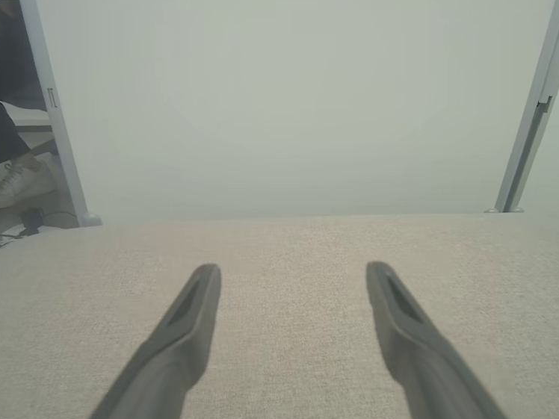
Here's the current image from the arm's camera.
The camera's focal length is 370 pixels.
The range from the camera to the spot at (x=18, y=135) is 1.631 m.
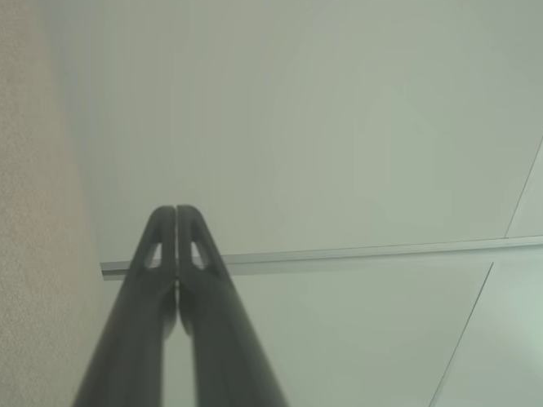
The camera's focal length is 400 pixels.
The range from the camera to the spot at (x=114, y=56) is 0.644 m.
